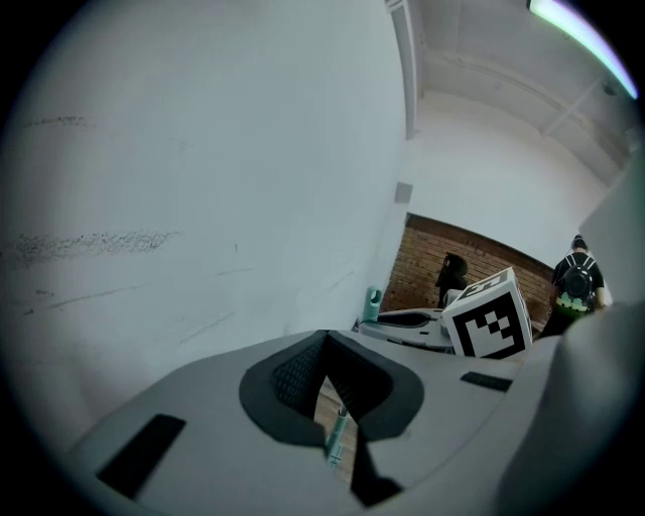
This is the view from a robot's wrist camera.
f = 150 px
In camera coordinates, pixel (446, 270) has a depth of 109 cm.
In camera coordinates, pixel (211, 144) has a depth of 9 cm.
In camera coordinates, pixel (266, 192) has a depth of 16 cm.
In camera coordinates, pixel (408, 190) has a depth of 125 cm.
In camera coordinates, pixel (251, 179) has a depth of 14 cm.
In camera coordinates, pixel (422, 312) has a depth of 18 cm.
